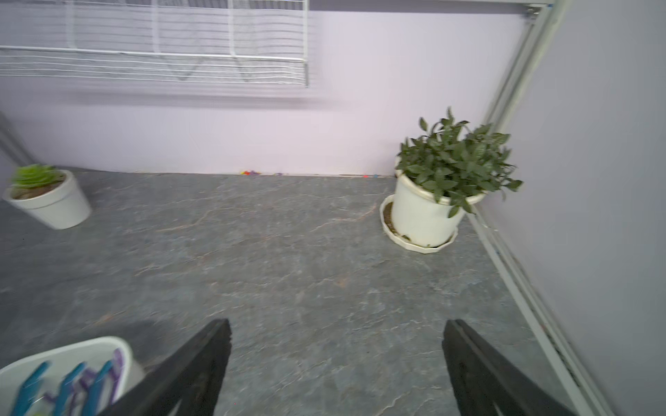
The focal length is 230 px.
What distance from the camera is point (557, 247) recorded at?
411mm

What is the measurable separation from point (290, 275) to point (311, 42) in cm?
42.6

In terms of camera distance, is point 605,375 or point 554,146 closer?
point 605,375

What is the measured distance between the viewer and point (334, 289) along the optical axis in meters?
0.42

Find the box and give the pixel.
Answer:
(71,352)

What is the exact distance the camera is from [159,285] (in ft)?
1.35

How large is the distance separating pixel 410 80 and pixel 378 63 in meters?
0.08

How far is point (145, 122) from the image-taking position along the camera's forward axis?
552 mm

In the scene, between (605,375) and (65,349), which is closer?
(65,349)

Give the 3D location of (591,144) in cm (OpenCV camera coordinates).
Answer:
(41.7, -8.8, 37.7)

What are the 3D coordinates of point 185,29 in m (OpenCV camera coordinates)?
(-0.288, -0.310, 0.449)

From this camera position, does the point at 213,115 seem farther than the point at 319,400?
Yes

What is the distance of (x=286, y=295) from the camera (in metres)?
0.41

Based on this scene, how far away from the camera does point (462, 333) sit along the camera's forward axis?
85 millimetres

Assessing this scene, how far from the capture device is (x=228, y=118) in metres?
0.55

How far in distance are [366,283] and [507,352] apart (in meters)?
0.23

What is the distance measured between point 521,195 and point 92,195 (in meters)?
0.99

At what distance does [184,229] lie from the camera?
1.659 ft
